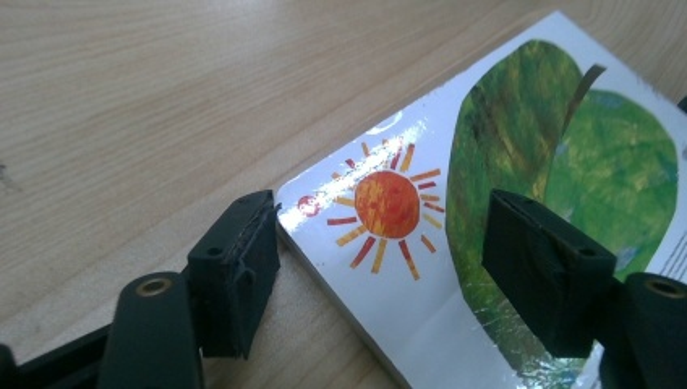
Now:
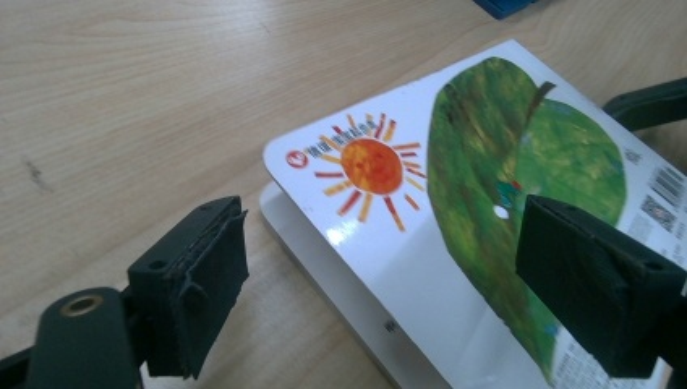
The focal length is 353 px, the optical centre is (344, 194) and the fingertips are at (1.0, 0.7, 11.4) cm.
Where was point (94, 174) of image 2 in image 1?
[72, 169]
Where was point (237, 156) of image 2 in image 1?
[243, 148]
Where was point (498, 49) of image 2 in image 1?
[539, 27]
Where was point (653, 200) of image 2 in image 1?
out of view
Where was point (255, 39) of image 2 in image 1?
[262, 6]
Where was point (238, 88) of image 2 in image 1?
[243, 64]
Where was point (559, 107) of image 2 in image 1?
[607, 99]
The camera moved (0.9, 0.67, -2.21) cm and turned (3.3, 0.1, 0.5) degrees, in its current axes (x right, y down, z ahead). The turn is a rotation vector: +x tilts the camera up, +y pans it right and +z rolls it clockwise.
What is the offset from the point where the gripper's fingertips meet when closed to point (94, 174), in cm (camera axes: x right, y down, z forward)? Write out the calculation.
In image 1: (72, 169)
Lens distortion: small
With the camera's turn undone = (72, 169) rotated by (-3.3, -0.1, -0.5) degrees = (72, 192)
Disparity in x = 72 − 94 = -22 px
Pixels from centre = 72 − 344 = -272 px
Depth = (focal length × move right − pixels from centre × move ahead) / disparity = (353 × 0.9 − (-272) × (-2.21)) / (-22) = (317.7 − 601.12) / (-22) = -283.42 / (-22) = 12.9 cm
Right of the camera = (x − centre x) × depth / focal length = (94 − 344) × 12.9 / 353 = -9.1 cm
Down from the camera = (y − centre y) × depth / focal length = (174 − 194) × 12.9 / 353 = -0.7 cm
Offset = (right, down, depth) − fingertips = (-9.1, -0.7, 12.9) − (1.0, 0.7, 11.4) = (-10.1, -1.4, 1.5) cm
Between the fingers? no
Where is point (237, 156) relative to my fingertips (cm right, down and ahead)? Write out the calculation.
In image 1: (243, 148)
Lens distortion: small, but there's too little parallax to triangulate reliably
Depth by eye ≈ 14.6 cm
Right of the camera = (x − centre x) × depth / focal length = (237 − 344) × 14.6 / 353 = -4.4 cm
Down from the camera = (y − centre y) × depth / focal length = (156 − 194) × 14.6 / 353 = -1.6 cm
Offset = (right, down, depth) − fingertips = (-4.4, -1.6, 14.6) − (1.0, 0.7, 11.4) = (-5.4, -2.3, 3.2) cm
Between the fingers? no
